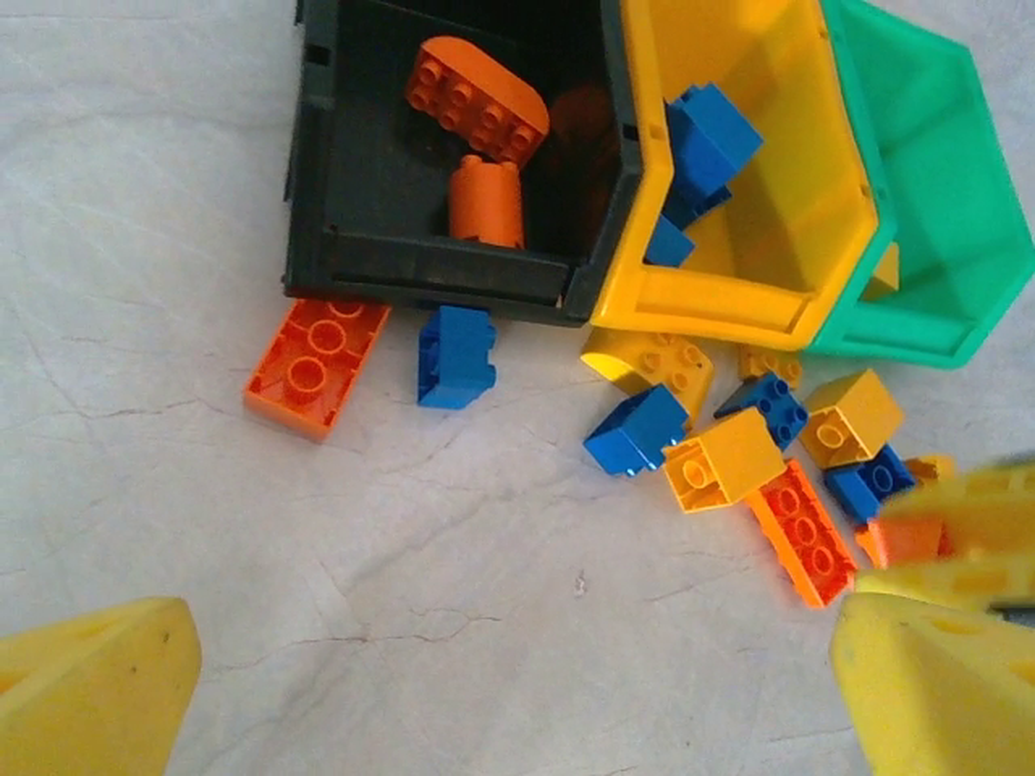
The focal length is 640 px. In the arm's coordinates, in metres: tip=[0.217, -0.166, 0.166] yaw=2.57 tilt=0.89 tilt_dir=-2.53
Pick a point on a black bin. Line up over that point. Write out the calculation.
Black bin: pixel (439, 267)
Where the gripper would land: (333, 625)
Error right in the image ≈ 0.020 m
Error up in the image ≈ 0.124 m
Image right, in the arm's axes = (cos(yaw), sin(yaw)) = (cos(2.57), sin(2.57)) = (-0.841, 0.541)
Image up, in the arm's axes = (-sin(yaw), cos(yaw)) = (-0.541, -0.841)
Move = error right · image right + error up · image up = 0.020 · (-0.841, 0.541) + 0.124 · (-0.541, -0.841) = (-0.084, -0.093) m
New position = tip + move = (0.217, -0.166) + (-0.084, -0.093) = (0.133, -0.259) m
Length of the move = √((-0.084)² + (-0.093)²) = 0.125 m
Already lined up (within 0.02 m)? 0.125 ≥ 0.02, so no
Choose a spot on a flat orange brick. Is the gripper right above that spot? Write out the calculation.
Flat orange brick: pixel (319, 366)
Where the gripper would land: (333, 625)
Error right in the image ≈ -0.016 m
Error up in the image ≈ 0.086 m
Image right, in the arm's axes = (cos(yaw), sin(yaw)) = (cos(2.57), sin(2.57)) = (-0.841, 0.541)
Image up, in the arm's axes = (-sin(yaw), cos(yaw)) = (-0.541, -0.841)
Move = error right · image right + error up · image up = -0.016 · (-0.841, 0.541) + 0.086 · (-0.541, -0.841) = (-0.033, -0.081) m
New position = tip + move = (0.217, -0.166) + (-0.033, -0.081) = (0.184, -0.247) m
Length of the move = √((-0.033)² + (-0.081)²) = 0.087 m
Lined up (within 0.02 m)? 0.087 ≥ 0.02, so no
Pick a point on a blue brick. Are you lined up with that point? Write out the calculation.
Blue brick: pixel (456, 354)
Where the gripper would land: (333, 625)
Error right in the image ≈ 0.031 m
Error up in the image ≈ 0.094 m
Image right, in the arm's axes = (cos(yaw), sin(yaw)) = (cos(2.57), sin(2.57)) = (-0.841, 0.541)
Image up, in the arm's axes = (-sin(yaw), cos(yaw)) = (-0.541, -0.841)
Move = error right · image right + error up · image up = 0.031 · (-0.841, 0.541) + 0.094 · (-0.541, -0.841) = (-0.077, -0.062) m
New position = tip + move = (0.217, -0.166) + (-0.077, -0.062) = (0.140, -0.228) m
Length of the move = √((-0.077)² + (-0.062)²) = 0.099 m
Lined up (within 0.02 m)? 0.099 ≥ 0.02, so no
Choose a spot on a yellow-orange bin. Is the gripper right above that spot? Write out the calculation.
Yellow-orange bin: pixel (736, 309)
Where the gripper would land: (333, 625)
Error right in the image ≈ 0.158 m
Error up in the image ≈ 0.130 m
Image right, in the arm's axes = (cos(yaw), sin(yaw)) = (cos(2.57), sin(2.57)) = (-0.841, 0.541)
Image up, in the arm's axes = (-sin(yaw), cos(yaw)) = (-0.541, -0.841)
Move = error right · image right + error up · image up = 0.158 · (-0.841, 0.541) + 0.130 · (-0.541, -0.841) = (-0.203, -0.024) m
New position = tip + move = (0.217, -0.166) + (-0.203, -0.024) = (0.014, -0.190) m
Length of the move = √((-0.203)² + (-0.024)²) = 0.204 m
Lined up (within 0.02 m)? 0.204 ≥ 0.02, so no
